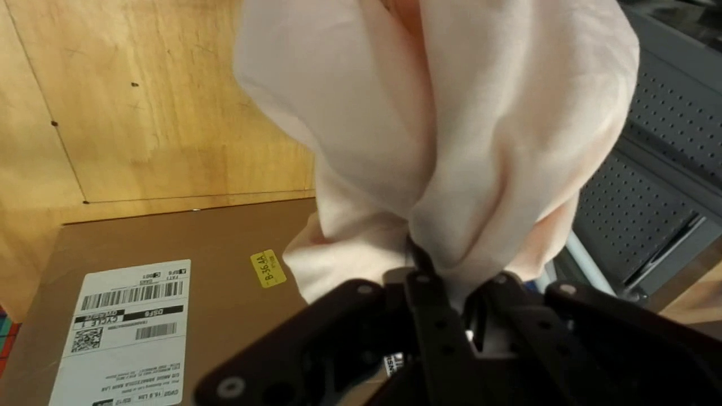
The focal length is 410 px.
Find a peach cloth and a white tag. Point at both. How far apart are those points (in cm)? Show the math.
Peach cloth: at (465, 175), depth ≈ 12.1 cm
White tag: at (124, 353), depth ≈ 35.7 cm
Gap in the image plane ≈ 27.2 cm
Depth gap = 35.7 − 12.1 = 23.6 cm
Distance = √(gap in the image plane² + depth gap²) = √(27.2² + 23.6²) = 36.0 cm
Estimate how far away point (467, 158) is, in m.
0.120
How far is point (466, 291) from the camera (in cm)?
13.0
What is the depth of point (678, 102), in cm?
91.9
